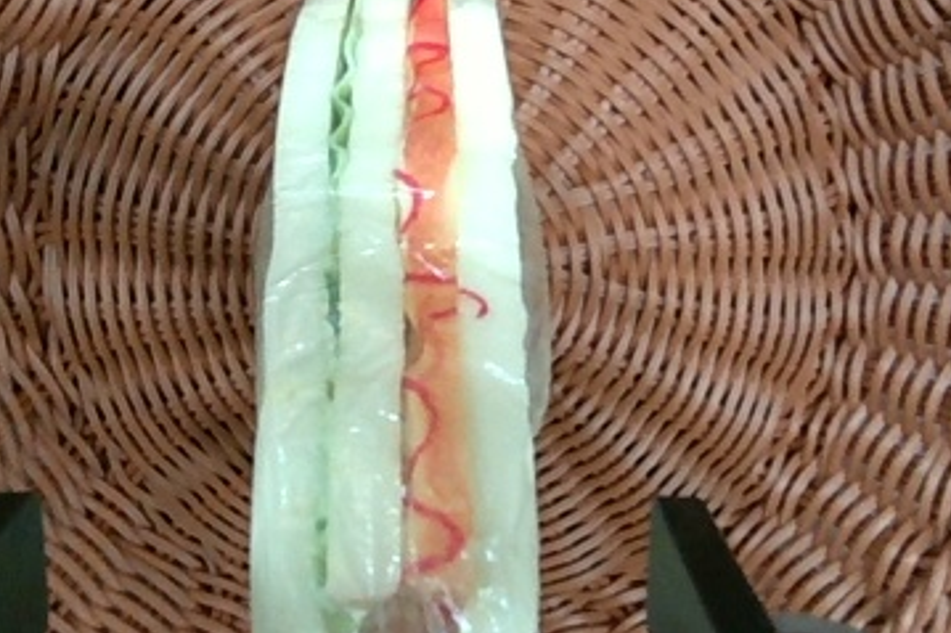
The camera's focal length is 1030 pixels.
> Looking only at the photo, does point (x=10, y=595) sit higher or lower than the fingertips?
lower
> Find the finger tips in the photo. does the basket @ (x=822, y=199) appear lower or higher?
higher
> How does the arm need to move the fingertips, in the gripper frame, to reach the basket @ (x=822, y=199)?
11.5 centimeters to the right, then 3.0 centimeters up, then 10.9 centimeters forward
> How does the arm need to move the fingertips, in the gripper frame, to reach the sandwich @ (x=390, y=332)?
0.5 centimeters to the right, then 2.1 centimeters up, then 2.7 centimeters forward
